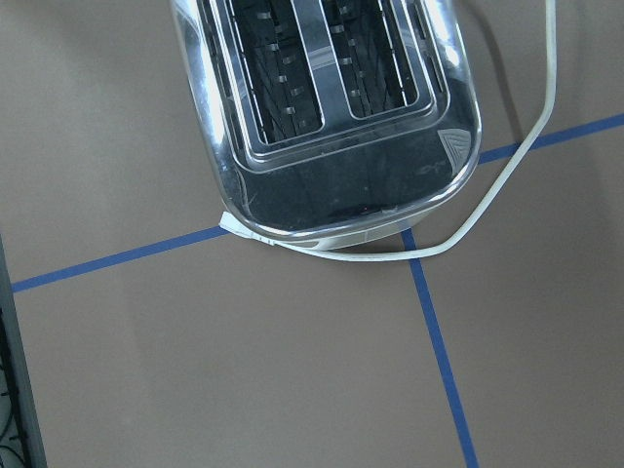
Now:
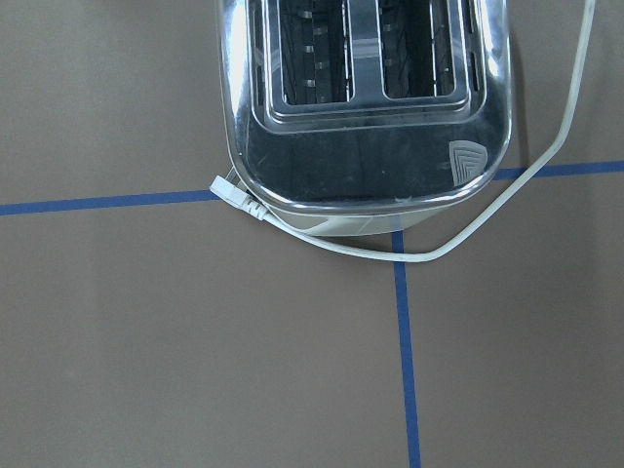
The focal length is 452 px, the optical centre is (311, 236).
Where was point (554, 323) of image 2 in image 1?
[579, 289]
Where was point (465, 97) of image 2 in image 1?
[430, 101]
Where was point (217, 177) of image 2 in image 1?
[224, 213]
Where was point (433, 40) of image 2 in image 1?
[392, 49]
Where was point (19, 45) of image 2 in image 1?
[23, 127]
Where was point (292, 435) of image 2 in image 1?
[342, 444]
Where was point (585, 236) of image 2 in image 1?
[594, 197]
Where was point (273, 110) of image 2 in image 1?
[253, 152]
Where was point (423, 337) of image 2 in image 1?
[451, 327]
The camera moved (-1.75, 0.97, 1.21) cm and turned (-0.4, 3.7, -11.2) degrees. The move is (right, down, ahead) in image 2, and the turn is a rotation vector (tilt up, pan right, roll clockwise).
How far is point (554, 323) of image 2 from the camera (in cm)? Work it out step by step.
In image 1: (579, 289)
Lens distortion: small
Corrected for the turn = (579, 289) rotated by (0.4, -3.7, 11.2) degrees = (527, 331)
Disparity in x = 527 - 554 = -27 px
Pixels from centre = 527 - 311 = 216 px
Depth = (focal length × move right - pixels from centre × move ahead) / disparity = (452 × (-1.75) - 216 × 1.21) / (-27) = (-791 - 261.36) / (-27) = -1052.36 / (-27) = 39.0 cm
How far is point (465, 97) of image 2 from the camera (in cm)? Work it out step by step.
In image 1: (430, 101)
Lens distortion: small
Corrected for the turn = (430, 101) rotated by (0.4, -3.7, 11.2) degrees = (423, 122)
Disparity in x = 423 - 465 = -42 px
Pixels from centre = 423 - 311 = 112 px
Depth = (focal length × move right - pixels from centre × move ahead) / disparity = (452 × (-1.75) - 112 × 1.21) / (-42) = (-791 - 135.52) / (-42) = -926.52 / (-42) = 22.1 cm
